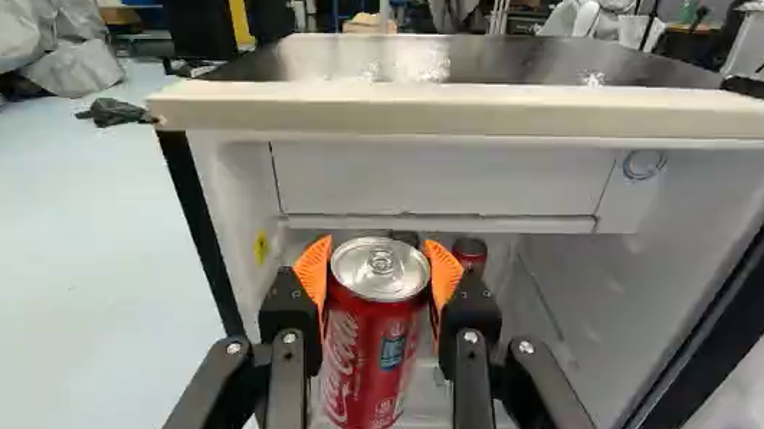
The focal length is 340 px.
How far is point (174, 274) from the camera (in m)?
1.19
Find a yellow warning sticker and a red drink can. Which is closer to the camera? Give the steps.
Yellow warning sticker: at (262, 248), depth ~ 33.9 cm
Red drink can: at (471, 251), depth ~ 55.8 cm
Comparison: 33.9 < 55.8
Closer to the camera: yellow warning sticker
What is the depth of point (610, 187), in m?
0.35
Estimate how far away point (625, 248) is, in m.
0.40
